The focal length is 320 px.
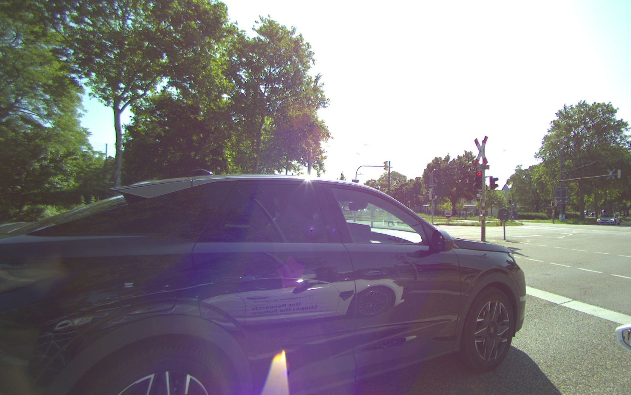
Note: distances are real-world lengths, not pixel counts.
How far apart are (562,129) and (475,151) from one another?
1935 inches

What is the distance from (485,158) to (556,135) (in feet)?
161

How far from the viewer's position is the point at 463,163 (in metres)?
62.7

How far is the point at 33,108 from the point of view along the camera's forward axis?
717 inches

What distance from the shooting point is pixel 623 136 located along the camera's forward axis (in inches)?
1921

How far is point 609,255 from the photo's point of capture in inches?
379

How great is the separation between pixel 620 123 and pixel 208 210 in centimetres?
6572

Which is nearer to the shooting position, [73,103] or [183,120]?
[73,103]

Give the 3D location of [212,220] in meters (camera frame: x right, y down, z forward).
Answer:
(-0.60, 0.11, 1.86)

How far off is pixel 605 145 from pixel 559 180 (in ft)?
35.0

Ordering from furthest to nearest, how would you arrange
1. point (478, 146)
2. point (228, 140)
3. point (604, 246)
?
point (228, 140) → point (478, 146) → point (604, 246)

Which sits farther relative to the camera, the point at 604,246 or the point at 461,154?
the point at 461,154

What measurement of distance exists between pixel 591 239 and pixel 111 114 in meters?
23.2

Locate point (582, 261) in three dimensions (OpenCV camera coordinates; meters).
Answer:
(7.14, 1.59, 8.74)

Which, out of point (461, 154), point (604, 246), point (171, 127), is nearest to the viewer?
point (604, 246)

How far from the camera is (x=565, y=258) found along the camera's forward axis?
9.07m

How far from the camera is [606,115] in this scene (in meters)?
48.9

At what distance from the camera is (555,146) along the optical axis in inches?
2002

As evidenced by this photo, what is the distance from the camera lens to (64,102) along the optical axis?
19216 millimetres

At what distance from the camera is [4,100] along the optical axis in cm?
1750

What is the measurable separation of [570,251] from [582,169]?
47.2 metres

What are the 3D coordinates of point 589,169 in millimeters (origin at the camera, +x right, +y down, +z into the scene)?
(39067, -4235, 46592)
